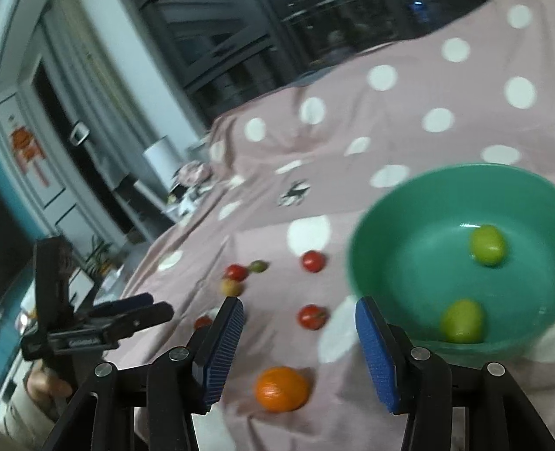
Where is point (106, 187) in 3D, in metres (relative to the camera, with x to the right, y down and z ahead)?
(-1.674, -0.375, 2.231)

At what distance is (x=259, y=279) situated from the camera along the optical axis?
38.8 cm

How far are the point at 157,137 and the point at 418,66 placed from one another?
1.510 meters

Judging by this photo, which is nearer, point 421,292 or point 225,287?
point 421,292

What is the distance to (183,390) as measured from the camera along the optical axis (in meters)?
0.064

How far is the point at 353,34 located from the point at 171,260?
4.049 feet

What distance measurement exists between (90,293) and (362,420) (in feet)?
7.823

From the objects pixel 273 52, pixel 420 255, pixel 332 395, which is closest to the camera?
pixel 332 395

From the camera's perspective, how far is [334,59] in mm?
1132

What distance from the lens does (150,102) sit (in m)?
1.386

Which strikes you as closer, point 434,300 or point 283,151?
point 434,300

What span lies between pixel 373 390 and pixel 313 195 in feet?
1.291

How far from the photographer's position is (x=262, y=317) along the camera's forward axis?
32.1cm

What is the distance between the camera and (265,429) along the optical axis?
0.534 ft

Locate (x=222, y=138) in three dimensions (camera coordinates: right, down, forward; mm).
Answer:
(-174, -272, 801)

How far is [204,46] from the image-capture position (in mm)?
1216

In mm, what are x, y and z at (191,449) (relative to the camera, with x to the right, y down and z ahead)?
(-20, 49, 42)

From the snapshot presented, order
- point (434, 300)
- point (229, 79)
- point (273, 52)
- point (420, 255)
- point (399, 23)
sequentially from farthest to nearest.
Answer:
point (229, 79)
point (273, 52)
point (399, 23)
point (420, 255)
point (434, 300)

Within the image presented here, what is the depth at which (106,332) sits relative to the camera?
160 millimetres

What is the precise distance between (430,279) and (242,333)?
0.227 m

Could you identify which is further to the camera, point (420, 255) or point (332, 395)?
point (420, 255)

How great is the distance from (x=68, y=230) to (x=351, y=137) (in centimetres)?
248.9

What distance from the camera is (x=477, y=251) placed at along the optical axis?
0.199m
